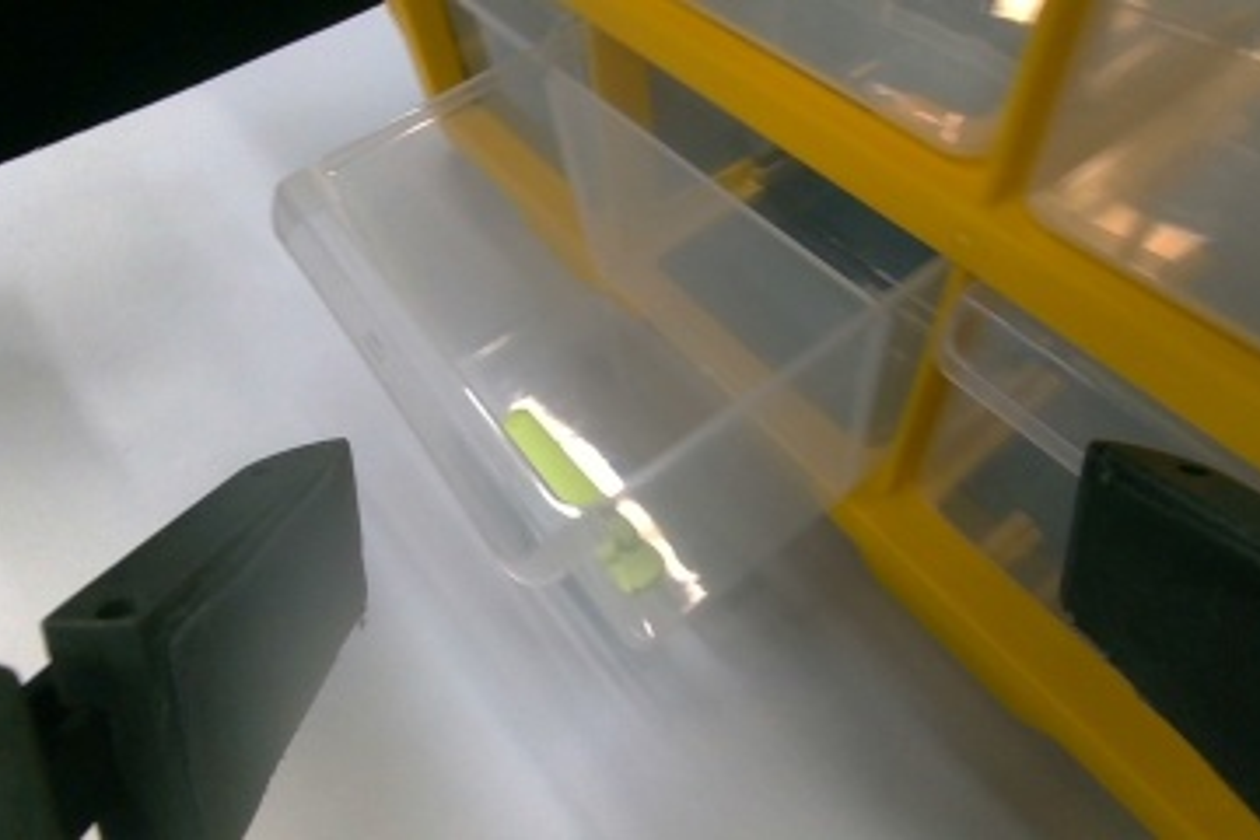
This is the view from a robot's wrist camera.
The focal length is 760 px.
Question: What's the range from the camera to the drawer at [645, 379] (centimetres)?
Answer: 25.9 centimetres.

